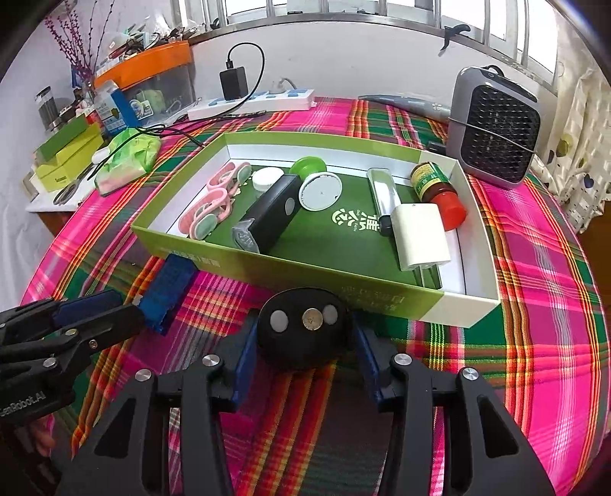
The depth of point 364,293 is 0.112 m.
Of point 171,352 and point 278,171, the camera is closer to point 171,352.
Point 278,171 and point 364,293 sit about 0.126 m from each other.
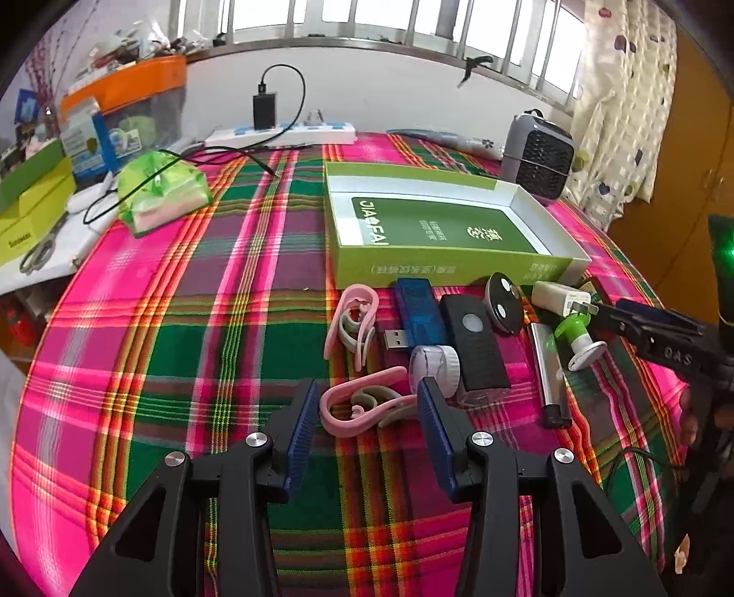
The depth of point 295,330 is 0.161 m.
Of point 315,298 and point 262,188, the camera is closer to point 315,298.
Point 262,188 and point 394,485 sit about 0.297 m from each other.
